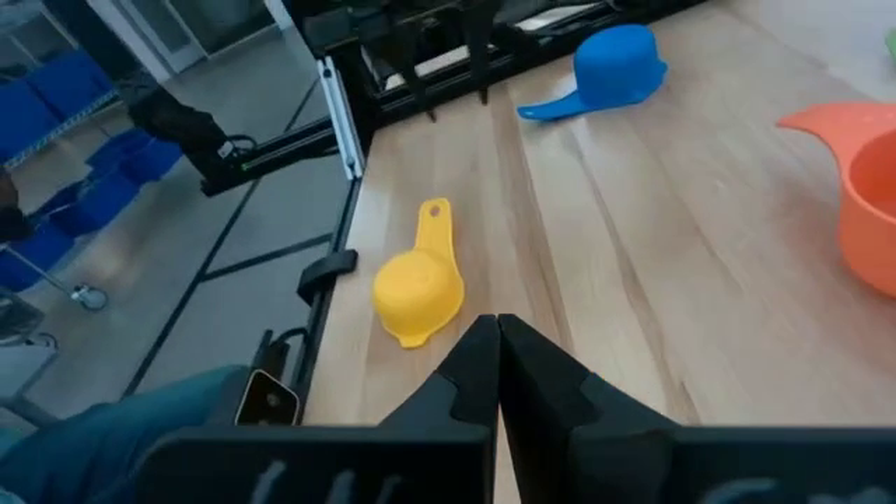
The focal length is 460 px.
Query: Cutting a taut straight cable from the camera to each object, which object, the yellow handle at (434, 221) or the orange cup at (854, 126), gets the longer cable?
Result: the yellow handle
Query: If the orange cup at (854, 126) were perfectly sharp in this shot, would any blur on the yellow handle come from it being behind the focus or in front of the focus?
Result: behind the focus
Query: On a round trip from its current spot to the orange cup at (854, 126) and back, does the gripper's outbound leg head left in the camera view?
Result: no
Query: Suppose the orange cup at (854, 126) gets packed so it sits right over the yellow cup at (417, 282). In the photo, does the orange cup at (854, 126) move left or right?
Result: left
